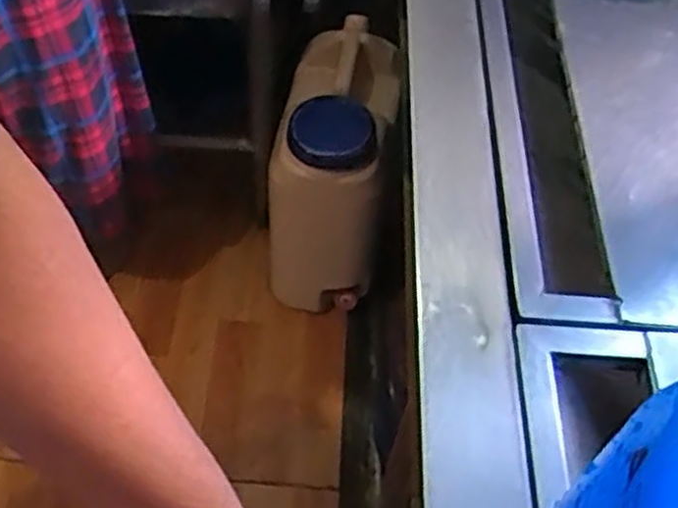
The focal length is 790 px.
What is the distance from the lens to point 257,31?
1.156 m

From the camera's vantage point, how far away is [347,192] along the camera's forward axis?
1.101 metres

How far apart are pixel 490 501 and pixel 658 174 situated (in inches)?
14.90

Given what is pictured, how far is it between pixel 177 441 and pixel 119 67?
0.720 metres

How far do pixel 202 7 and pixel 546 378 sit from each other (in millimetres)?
756

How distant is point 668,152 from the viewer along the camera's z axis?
814 millimetres

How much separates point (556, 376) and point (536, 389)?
36 mm

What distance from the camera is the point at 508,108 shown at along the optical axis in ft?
2.736

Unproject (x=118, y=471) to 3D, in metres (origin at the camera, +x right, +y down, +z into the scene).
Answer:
(-0.100, 0.098, 0.349)

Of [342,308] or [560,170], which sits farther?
[342,308]

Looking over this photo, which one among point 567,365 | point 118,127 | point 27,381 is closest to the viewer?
point 27,381

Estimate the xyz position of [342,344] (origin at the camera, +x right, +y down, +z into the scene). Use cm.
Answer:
(0.5, 16.1, 140.4)

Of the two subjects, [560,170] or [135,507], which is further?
[560,170]

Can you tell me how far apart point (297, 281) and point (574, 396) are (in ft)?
2.404

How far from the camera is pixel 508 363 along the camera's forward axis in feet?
2.180

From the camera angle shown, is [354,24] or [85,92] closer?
[85,92]

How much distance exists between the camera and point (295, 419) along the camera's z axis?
135.7cm

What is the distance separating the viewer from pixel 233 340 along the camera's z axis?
57.41 inches

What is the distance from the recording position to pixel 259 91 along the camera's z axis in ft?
4.045

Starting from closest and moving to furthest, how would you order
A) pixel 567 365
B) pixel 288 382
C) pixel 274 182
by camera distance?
pixel 567 365 < pixel 274 182 < pixel 288 382

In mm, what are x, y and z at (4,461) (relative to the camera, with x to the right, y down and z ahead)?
(-528, 328, 1206)

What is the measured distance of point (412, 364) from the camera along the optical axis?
27.46 inches

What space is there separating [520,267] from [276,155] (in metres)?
0.539
